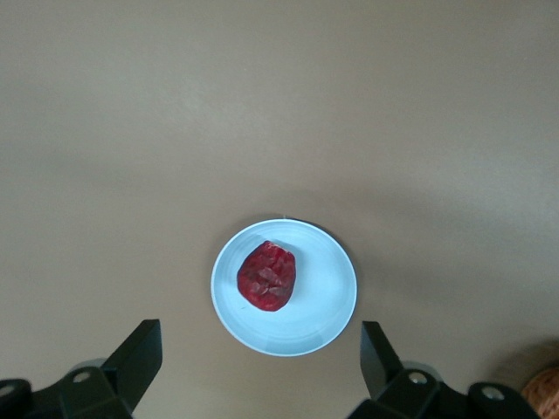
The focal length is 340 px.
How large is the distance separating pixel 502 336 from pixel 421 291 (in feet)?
0.44

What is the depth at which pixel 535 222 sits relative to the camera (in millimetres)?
448

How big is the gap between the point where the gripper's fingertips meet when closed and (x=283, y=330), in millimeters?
343

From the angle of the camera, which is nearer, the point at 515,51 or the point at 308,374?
the point at 515,51

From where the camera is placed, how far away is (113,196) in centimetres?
48.4

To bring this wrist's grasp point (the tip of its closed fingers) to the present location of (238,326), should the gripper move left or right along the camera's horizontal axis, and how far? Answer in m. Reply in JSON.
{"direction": "left", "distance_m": 0.053}

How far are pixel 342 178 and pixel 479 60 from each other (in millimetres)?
223

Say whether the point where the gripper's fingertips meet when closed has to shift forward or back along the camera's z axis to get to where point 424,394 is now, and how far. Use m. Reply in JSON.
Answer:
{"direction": "back", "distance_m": 0.067}

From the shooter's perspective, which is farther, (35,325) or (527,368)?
(35,325)

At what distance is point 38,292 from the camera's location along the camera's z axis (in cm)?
52.0

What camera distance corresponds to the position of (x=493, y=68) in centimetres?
42.0

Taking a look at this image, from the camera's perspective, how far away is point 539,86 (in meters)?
0.42

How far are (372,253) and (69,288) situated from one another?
45.8cm

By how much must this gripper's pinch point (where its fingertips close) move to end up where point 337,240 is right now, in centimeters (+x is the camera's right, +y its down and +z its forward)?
(8.7, -2.4, 30.8)

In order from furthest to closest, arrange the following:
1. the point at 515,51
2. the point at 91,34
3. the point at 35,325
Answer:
the point at 35,325 > the point at 91,34 > the point at 515,51

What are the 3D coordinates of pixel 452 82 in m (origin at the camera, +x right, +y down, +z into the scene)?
(0.215, -0.166, 0.426)

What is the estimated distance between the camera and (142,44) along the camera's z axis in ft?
1.46

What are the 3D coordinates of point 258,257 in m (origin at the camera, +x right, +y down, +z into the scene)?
(-0.029, 0.055, 0.419)

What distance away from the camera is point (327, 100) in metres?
0.44

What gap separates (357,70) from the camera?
1.417 feet

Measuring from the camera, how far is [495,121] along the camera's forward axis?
43.0 cm

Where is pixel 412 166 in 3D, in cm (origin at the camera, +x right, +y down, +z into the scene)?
(17.3, -6.2, 44.7)

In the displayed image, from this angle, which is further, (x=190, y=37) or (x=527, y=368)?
(x=527, y=368)

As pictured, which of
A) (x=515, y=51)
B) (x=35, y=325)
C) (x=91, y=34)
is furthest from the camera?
(x=35, y=325)

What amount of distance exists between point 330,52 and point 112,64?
11.48 inches

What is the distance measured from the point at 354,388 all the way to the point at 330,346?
7.8cm

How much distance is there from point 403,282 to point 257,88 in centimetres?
33.2
